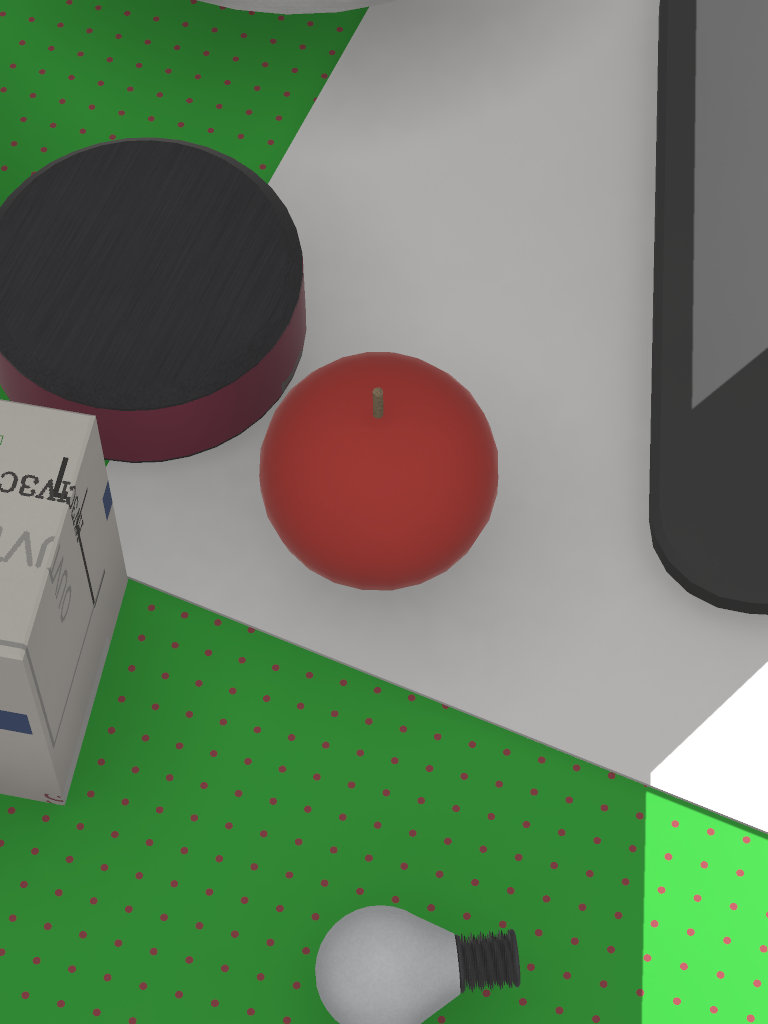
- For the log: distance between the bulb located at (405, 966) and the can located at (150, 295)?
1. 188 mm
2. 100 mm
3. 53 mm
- 1
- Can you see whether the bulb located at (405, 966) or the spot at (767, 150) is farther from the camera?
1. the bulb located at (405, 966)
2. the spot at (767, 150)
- 2
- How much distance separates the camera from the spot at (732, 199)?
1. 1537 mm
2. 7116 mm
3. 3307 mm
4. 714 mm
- 4
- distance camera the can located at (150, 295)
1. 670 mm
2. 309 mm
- 1
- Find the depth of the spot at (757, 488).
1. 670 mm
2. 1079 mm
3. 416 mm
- 1
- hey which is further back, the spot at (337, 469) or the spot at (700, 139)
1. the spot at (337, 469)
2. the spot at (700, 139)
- 2
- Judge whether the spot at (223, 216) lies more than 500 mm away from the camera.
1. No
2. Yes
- 2
